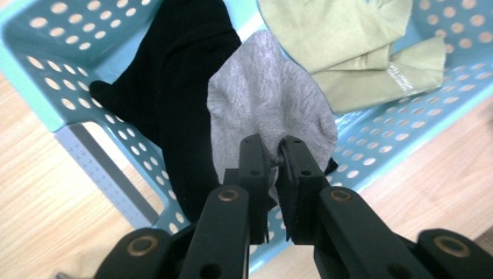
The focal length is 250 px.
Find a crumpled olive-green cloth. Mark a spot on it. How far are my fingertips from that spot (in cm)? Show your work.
Where the fingertips would meet: at (268, 156), depth ≈ 11.4 cm
Crumpled olive-green cloth: at (359, 52), depth ≈ 22.3 cm
Forward = object depth − fingertip depth = 22.3 − 11.4 = 10.9 cm
Right of the fingertips ≈ 9.1 cm
Down from the fingertips ≈ -8.5 cm
Distance = √(forward² + right² + down²) = √(10.9² + 9.1² + (-8.5)²) = 16.5 cm
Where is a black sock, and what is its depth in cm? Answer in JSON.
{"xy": [174, 99], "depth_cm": 20.9}
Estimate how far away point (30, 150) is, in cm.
22.1
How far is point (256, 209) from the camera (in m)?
0.080
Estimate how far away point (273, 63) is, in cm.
12.4
